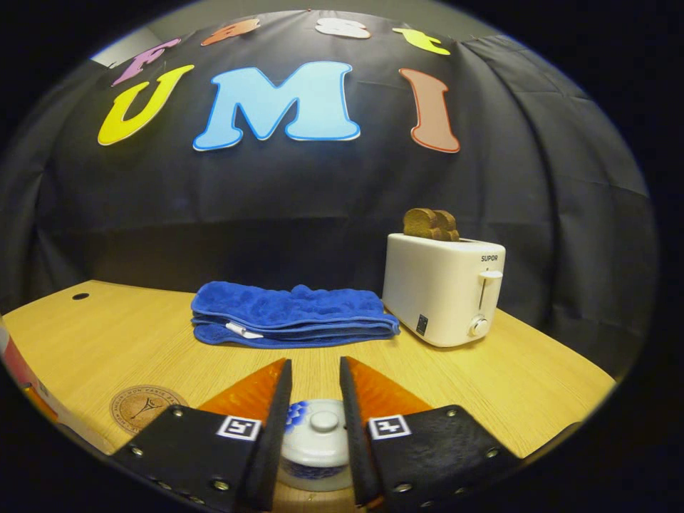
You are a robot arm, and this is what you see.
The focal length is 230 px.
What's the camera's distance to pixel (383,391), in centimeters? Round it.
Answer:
10 centimeters or so.
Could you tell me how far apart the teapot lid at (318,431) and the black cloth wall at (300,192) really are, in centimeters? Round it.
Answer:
Approximately 41 centimeters.
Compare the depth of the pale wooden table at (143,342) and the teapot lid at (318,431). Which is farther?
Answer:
The pale wooden table is farther.
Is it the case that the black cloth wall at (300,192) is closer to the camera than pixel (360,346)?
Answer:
No.
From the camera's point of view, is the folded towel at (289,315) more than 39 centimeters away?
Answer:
No.
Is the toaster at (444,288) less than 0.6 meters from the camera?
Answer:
Yes.
